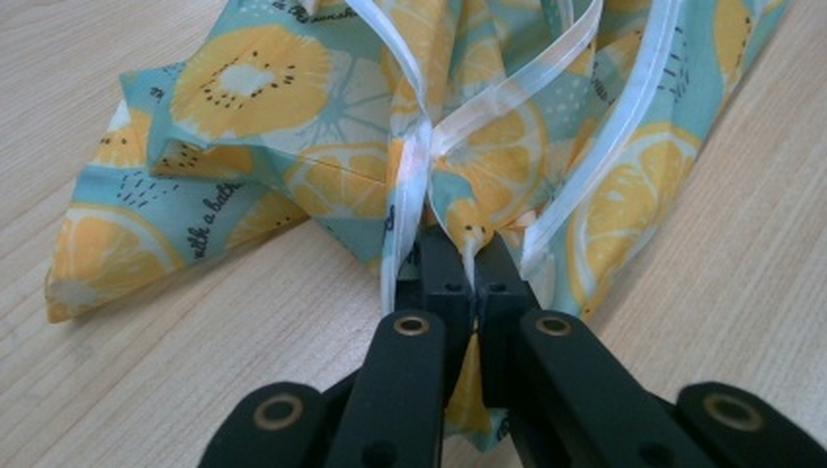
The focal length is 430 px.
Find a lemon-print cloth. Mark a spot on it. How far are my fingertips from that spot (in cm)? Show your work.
Where the fingertips would meet: at (449, 262), depth: about 11.4 cm
Lemon-print cloth: at (381, 117), depth: about 11.5 cm
Forward = object depth - fingertip depth = 11.5 - 11.4 = 0.1 cm
Right of the fingertips: about -1.8 cm
Down from the fingertips: about -3.9 cm
Distance = sqrt(forward^2 + right^2 + down^2) = sqrt(0.1^2 + (-1.8)^2 + (-3.9)^2) = 4.3 cm
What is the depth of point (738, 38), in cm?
14.0
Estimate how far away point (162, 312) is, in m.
0.13
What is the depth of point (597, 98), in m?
0.12
